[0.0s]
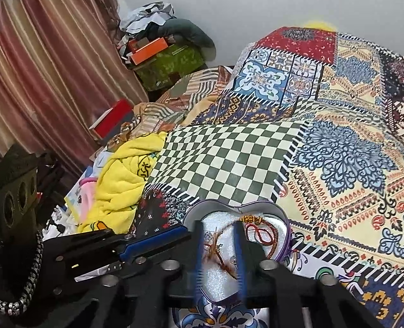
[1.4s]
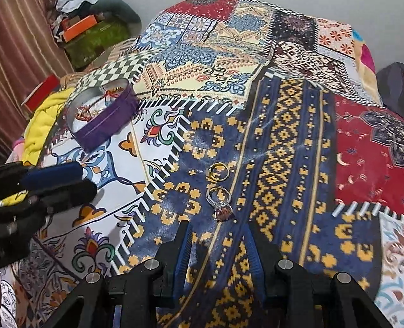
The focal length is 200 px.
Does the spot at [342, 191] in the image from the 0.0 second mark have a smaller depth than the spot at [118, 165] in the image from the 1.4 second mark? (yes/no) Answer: Yes
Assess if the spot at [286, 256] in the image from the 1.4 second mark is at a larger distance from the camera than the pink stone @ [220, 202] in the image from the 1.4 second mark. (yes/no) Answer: No
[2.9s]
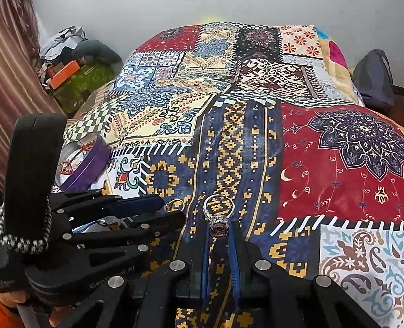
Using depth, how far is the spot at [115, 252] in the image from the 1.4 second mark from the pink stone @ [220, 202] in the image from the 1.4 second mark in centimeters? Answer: 10.0 centimeters
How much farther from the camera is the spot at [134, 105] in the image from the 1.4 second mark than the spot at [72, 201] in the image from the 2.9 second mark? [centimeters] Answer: 8.5 centimeters
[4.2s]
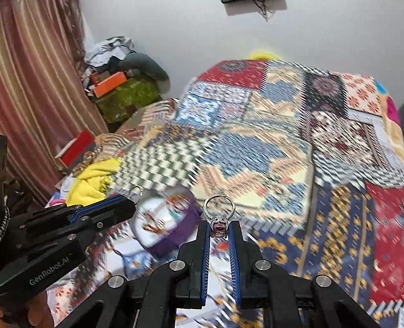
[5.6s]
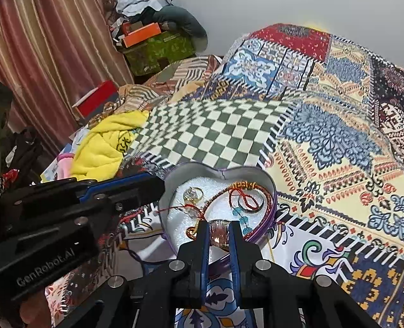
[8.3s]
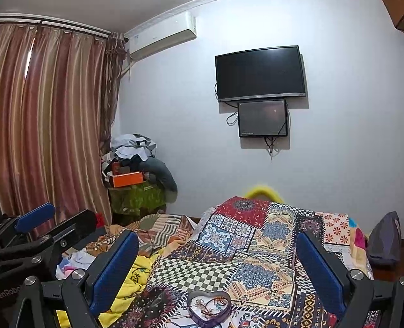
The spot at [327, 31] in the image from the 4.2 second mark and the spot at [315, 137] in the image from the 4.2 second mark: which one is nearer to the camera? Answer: The spot at [315, 137] in the image from the 4.2 second mark
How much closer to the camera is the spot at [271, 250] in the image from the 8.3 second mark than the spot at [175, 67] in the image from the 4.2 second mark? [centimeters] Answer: 88.3 centimeters
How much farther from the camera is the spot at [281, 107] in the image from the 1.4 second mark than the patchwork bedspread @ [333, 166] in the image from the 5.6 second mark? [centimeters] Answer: 2.4 centimeters
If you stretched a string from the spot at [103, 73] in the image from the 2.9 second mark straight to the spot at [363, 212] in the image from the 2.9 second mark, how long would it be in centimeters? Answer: 194.4 centimeters
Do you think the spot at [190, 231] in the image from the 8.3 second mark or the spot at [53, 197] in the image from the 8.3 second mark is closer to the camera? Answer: The spot at [190, 231] in the image from the 8.3 second mark
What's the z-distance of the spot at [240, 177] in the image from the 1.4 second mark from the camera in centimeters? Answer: 17.1 centimeters
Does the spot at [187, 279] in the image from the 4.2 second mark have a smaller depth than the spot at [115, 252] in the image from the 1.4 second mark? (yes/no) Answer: Yes
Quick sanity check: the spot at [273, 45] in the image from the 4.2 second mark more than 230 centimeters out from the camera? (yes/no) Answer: No
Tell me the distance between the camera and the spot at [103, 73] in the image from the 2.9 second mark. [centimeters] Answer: 151.0 centimeters
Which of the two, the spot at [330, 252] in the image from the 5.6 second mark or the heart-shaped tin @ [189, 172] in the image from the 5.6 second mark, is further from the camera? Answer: The heart-shaped tin @ [189, 172] in the image from the 5.6 second mark
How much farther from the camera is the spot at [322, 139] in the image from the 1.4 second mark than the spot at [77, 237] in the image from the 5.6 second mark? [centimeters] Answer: 9.4 centimeters
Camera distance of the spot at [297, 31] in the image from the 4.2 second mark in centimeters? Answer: 96.3 centimeters
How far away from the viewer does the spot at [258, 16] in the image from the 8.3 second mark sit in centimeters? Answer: 137.1 centimeters
